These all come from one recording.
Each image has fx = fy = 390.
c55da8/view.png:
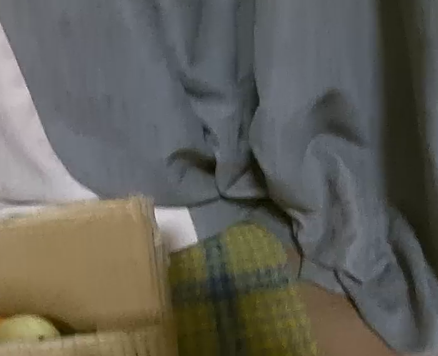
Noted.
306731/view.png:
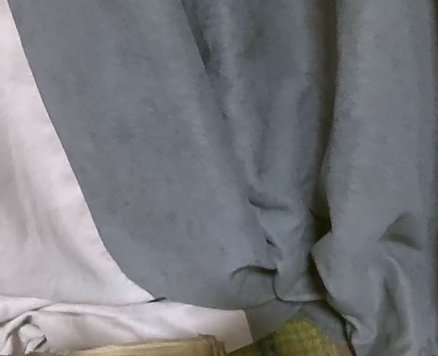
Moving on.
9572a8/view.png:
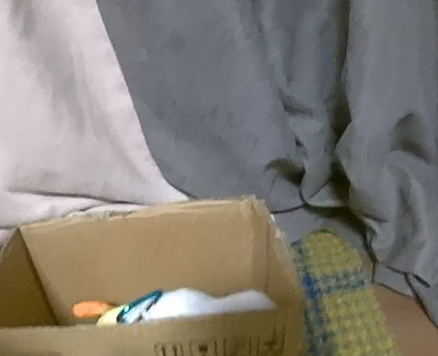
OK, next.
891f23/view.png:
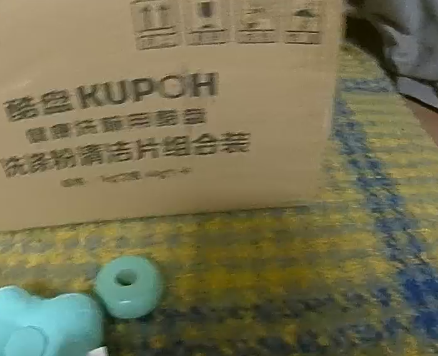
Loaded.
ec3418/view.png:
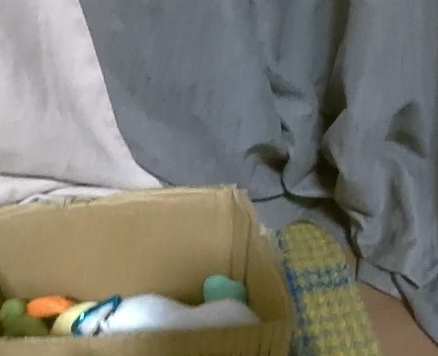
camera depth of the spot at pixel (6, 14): 32.4 cm
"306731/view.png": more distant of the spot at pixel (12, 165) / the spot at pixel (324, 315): the spot at pixel (324, 315)
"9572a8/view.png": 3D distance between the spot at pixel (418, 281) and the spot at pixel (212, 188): 29.3 cm
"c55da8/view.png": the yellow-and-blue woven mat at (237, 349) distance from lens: 34.4 cm
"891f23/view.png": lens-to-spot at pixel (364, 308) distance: 18.3 cm
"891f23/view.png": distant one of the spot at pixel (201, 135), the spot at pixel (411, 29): the spot at pixel (411, 29)
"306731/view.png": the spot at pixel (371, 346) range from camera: 40.7 cm
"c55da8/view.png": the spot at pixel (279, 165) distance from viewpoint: 37.3 cm
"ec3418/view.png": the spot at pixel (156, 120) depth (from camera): 44.1 cm
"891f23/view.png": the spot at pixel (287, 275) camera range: 20.0 cm
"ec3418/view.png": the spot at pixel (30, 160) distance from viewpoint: 40.4 cm
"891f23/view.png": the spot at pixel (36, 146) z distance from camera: 19.0 cm
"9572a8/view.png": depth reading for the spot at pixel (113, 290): 37.4 cm
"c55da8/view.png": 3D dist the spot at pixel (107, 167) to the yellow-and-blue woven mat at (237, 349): 25.7 cm
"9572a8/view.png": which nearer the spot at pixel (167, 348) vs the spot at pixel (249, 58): the spot at pixel (167, 348)
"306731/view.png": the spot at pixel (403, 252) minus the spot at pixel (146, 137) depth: 7.4 cm
